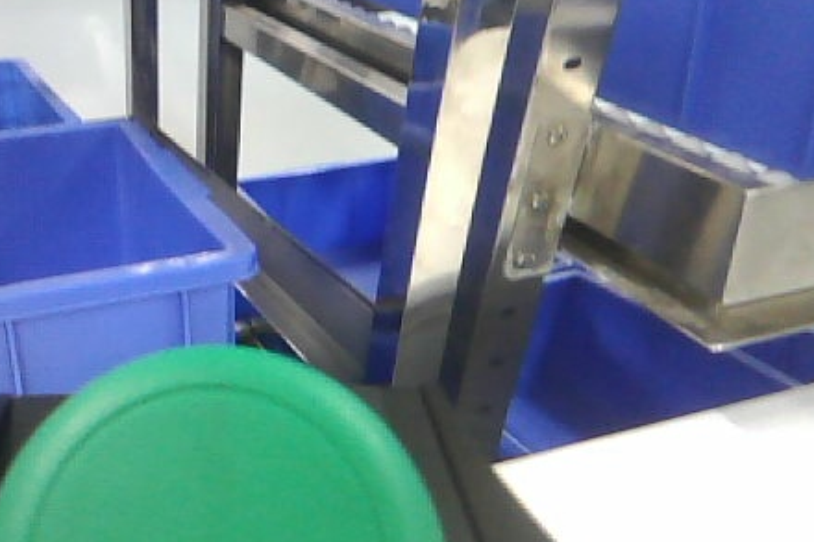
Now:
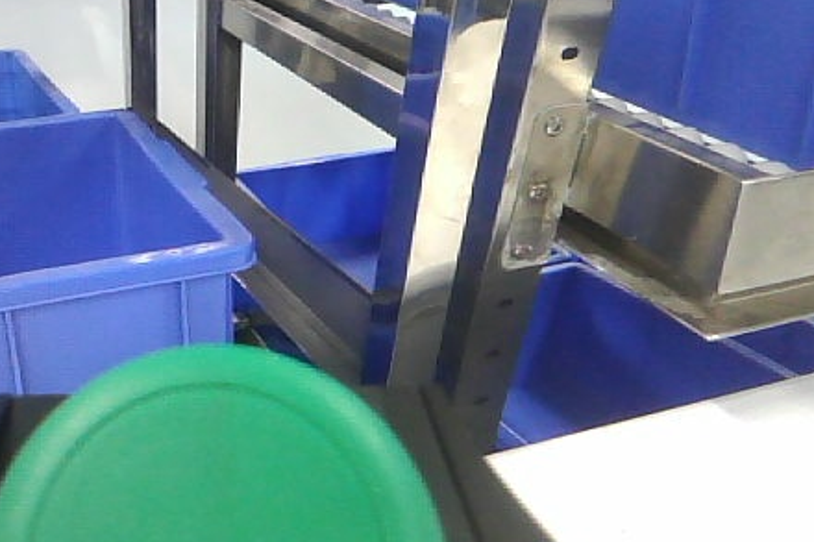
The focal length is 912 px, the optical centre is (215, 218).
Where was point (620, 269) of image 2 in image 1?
[624, 278]
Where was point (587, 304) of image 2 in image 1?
[590, 314]
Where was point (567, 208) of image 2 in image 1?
[570, 218]
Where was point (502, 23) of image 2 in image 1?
[505, 33]
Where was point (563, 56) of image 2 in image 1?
[565, 66]
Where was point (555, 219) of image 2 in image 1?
[558, 228]
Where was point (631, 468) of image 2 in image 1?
[635, 480]
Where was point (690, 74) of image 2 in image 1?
[693, 84]
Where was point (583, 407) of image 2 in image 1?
[586, 417]
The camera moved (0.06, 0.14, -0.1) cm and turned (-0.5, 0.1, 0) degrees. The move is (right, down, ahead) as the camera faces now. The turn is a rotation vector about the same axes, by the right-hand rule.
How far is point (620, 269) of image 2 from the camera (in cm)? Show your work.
Same point in image 1: (624, 278)
Lens distortion: small
Without the rotation = (624, 278) rotated by (0.5, -0.1, 0) degrees = (622, 270)
Disparity in x = 622 − 620 = 2 px, too small to triangulate
Depth by eye ≈ 58.9 cm
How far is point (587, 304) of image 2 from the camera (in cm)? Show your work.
Same point in image 1: (590, 314)
Lens distortion: small
Without the rotation = (590, 314) rotated by (0.5, -0.1, 0) degrees = (588, 306)
Disparity in y = 306 − 304 = 2 px, too small to triangulate
Depth by eye ≈ 121.0 cm
